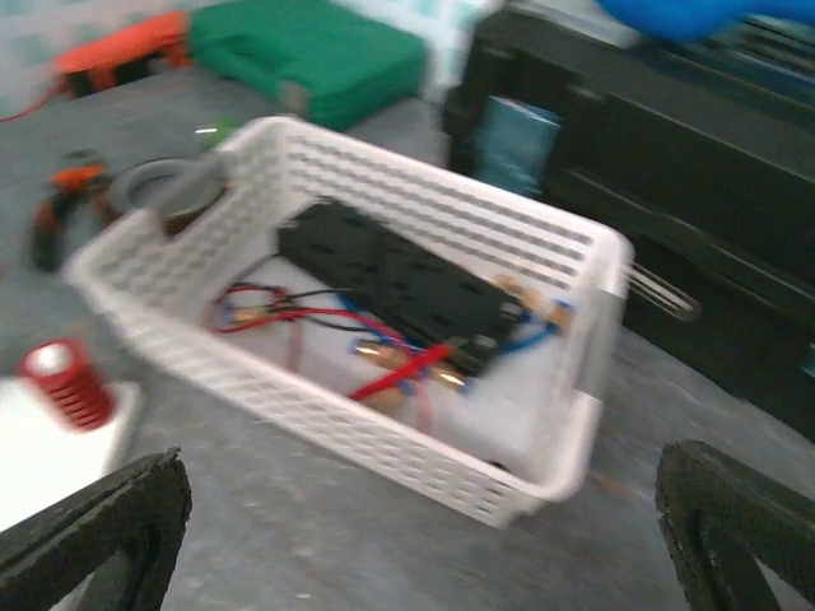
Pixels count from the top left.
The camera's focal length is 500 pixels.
Hey, how wide's the white basket? In inches, please. Reply in plain English.
Answer:
The real-world width of the white basket is close to 11.7 inches.
What is the distance between the camera and the white basket? In inches, please. Reply in plain English.
Answer:
The distance from the camera to the white basket is 13.1 inches.
what is distance of the large red spring to the camera
In inches, please. Reply in plain English.
Answer:
The image puts the large red spring at a depth of 10.1 inches.
